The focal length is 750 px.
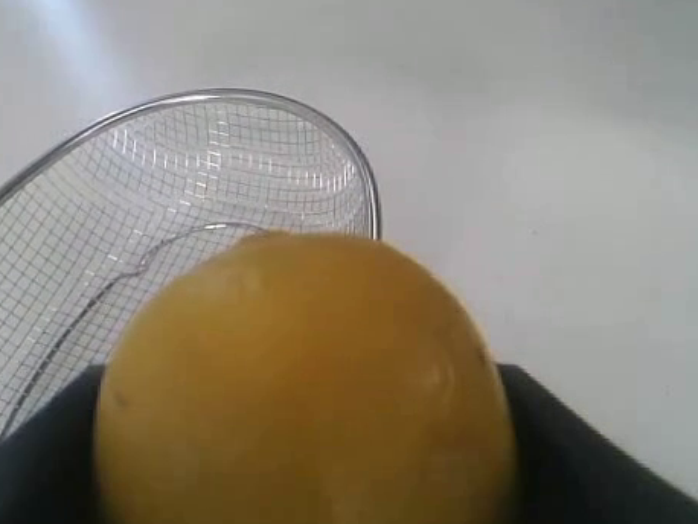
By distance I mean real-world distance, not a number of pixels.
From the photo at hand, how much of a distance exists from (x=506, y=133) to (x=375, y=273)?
1.145 ft

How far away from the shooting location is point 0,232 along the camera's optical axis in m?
0.37

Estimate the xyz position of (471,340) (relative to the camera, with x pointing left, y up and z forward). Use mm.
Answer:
(-15, -10, 97)

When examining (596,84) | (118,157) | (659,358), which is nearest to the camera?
(659,358)

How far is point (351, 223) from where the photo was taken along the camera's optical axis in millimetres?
334

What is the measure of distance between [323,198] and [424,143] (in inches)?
3.82

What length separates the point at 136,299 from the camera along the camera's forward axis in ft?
1.27

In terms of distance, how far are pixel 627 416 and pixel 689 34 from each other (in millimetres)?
250

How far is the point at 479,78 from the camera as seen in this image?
0.46 metres

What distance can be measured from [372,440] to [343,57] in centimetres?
43.9

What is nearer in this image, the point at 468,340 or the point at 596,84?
the point at 468,340

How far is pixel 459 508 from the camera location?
0.09 m

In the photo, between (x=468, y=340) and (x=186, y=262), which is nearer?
(x=468, y=340)

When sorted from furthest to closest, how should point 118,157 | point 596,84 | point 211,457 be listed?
point 596,84
point 118,157
point 211,457

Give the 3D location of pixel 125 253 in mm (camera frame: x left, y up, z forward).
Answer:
(121, 4, 400)

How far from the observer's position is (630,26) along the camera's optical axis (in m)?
0.46

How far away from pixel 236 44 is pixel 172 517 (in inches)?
18.94

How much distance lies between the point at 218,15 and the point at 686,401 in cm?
40.7

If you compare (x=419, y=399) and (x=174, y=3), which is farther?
(x=174, y=3)

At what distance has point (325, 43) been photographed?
1.660 feet

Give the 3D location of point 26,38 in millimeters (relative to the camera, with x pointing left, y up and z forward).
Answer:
(259, 179, 580)

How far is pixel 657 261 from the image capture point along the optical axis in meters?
0.36

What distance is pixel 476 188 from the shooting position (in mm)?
405
